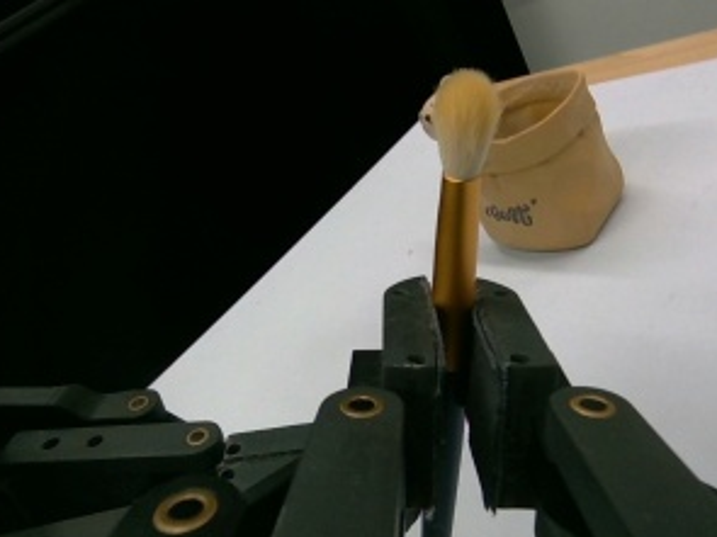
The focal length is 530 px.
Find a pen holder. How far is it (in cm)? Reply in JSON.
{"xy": [552, 171], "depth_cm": 26.3}
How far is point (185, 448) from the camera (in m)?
0.099
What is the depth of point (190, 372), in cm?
44.2
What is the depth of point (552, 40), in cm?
145.2
